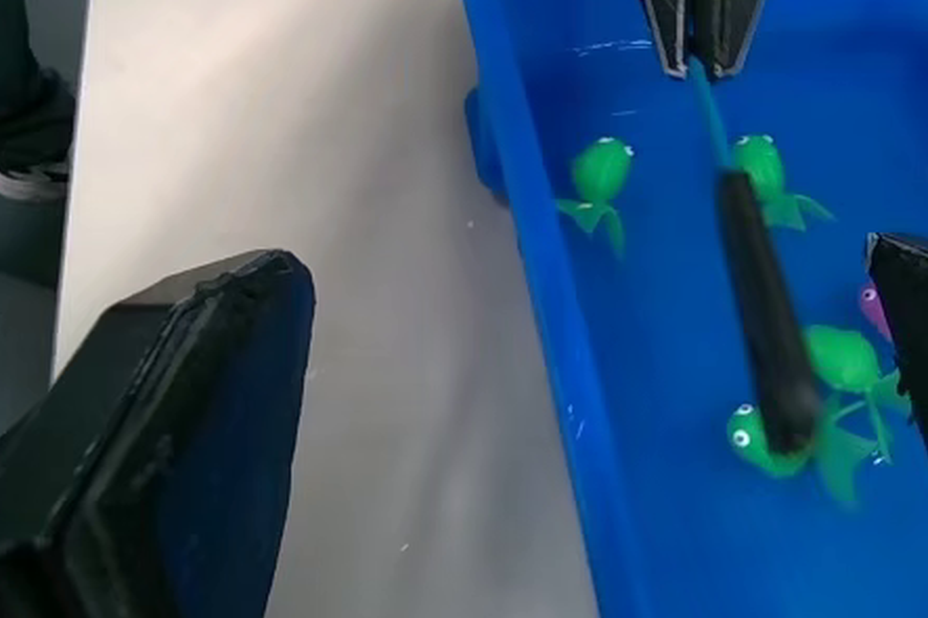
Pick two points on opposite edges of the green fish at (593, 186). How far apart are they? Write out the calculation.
Physical span ≈ 3.1 cm
Opposite edges: (588, 234), (599, 138)
Span in pixels = sqrt((599 - 588)^2 + (234 - 138)^2) = 97 px
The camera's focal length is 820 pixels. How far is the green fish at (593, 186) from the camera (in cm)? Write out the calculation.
Depth = focal length * physical span / span in pixels = 820 * 3.1 / 97 = 26.2 cm
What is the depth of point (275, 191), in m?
0.284
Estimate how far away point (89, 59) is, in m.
0.312
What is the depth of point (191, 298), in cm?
7.4
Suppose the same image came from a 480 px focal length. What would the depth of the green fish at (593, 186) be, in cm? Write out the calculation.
Depth = focal length * physical span / span in pixels = 480 * 3.1 / 97 = 15.3 cm
